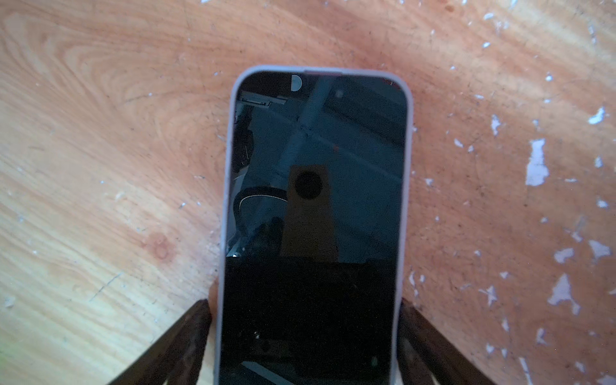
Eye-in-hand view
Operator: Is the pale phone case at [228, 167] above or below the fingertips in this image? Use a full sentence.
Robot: The pale phone case at [228, 167] appears above the fingertips in the image.
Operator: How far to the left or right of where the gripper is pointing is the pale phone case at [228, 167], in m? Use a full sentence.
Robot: Laterally, the pale phone case at [228, 167] lies away from the gripper tips by 0.029 m to the left.
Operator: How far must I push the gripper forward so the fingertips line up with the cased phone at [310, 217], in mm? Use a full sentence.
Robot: The axial distance from the jaws to the cased phone at [310, 217] is 13 mm.
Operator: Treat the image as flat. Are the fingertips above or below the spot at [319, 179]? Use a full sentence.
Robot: In the image, the fingertips are below the spot at [319, 179].
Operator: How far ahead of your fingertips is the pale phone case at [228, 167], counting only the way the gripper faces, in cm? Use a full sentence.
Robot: Along where the gripper points, the separation between its tips and the pale phone case at [228, 167] is 2.2 cm.
